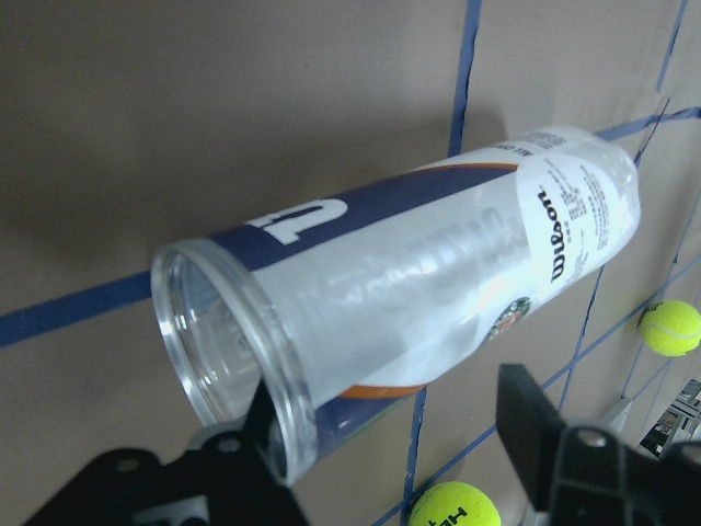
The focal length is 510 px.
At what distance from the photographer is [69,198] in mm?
147

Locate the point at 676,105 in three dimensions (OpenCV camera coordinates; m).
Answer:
(0.271, -0.133, 0.436)

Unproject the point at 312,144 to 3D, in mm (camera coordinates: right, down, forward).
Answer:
(-18, -45, 197)

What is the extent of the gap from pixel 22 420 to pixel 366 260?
0.401 feet

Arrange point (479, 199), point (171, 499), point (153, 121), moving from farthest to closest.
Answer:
point (479, 199) → point (153, 121) → point (171, 499)

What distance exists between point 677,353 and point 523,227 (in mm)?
546

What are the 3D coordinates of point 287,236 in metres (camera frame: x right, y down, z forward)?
(-0.020, -0.007, 0.141)

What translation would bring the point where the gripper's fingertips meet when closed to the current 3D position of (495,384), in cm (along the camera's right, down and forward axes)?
(9.7, 5.9, 24.7)

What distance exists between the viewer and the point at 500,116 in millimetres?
272

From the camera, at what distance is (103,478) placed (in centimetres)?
9.5

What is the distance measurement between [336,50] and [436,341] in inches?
4.38

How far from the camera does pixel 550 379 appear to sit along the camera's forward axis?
49.2 centimetres

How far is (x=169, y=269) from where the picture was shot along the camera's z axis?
0.503 feet

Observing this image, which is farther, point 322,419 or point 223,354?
point 223,354

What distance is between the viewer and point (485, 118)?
0.867 feet

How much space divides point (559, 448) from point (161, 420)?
0.506 feet

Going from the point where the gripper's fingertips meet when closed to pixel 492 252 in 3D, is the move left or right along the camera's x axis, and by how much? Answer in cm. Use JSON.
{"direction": "right", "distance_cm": 3.2}

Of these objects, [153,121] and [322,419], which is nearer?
[322,419]

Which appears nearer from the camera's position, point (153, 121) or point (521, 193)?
point (153, 121)

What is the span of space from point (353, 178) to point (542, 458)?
0.455ft

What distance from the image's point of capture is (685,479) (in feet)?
0.309

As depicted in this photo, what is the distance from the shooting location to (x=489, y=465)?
466 millimetres

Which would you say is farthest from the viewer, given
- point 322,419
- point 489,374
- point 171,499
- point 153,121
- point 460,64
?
point 489,374

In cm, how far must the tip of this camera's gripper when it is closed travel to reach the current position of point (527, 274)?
6.3

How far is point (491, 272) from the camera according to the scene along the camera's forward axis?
0.553 feet

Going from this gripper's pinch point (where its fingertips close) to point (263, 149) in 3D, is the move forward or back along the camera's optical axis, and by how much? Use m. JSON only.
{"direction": "forward", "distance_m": 0.025}

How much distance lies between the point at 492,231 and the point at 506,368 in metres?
0.049
